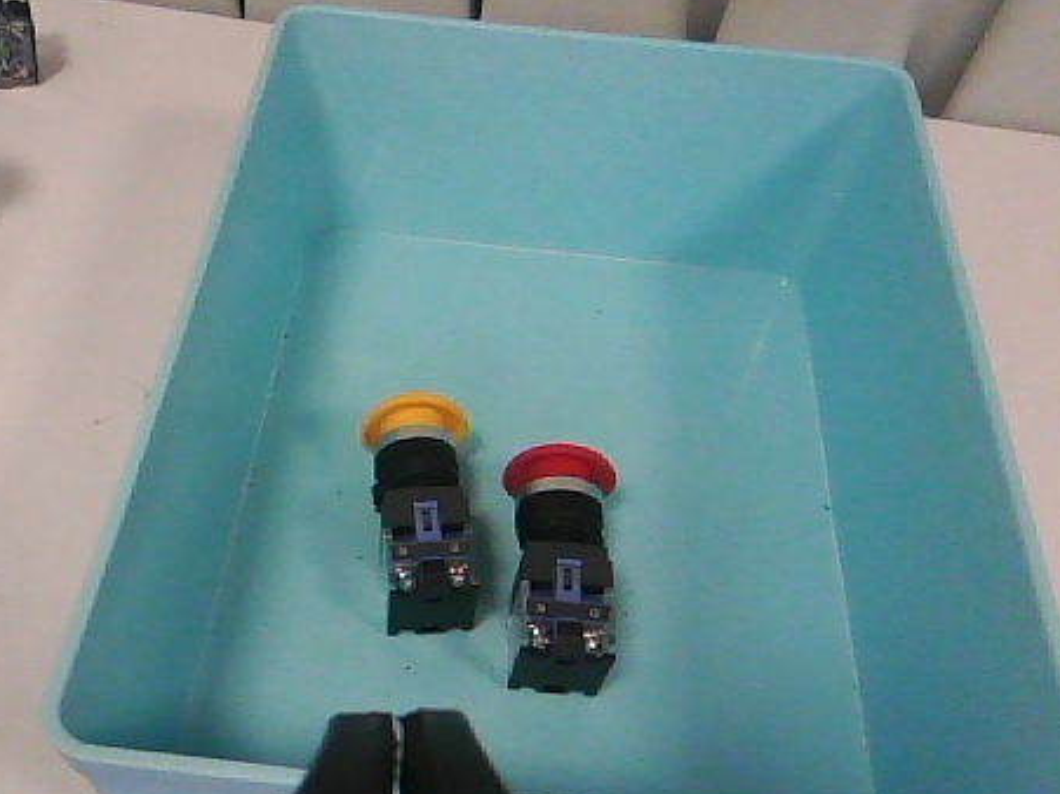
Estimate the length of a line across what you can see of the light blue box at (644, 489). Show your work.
Physical size ≈ 23.2 cm
Endpoints: (147, 425), (1033, 539)
Apparent size = √((1033 - 147)² + (539 - 425)²) = 893 px
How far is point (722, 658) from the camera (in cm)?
38.5
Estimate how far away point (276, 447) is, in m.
0.44
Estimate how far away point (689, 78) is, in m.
0.44
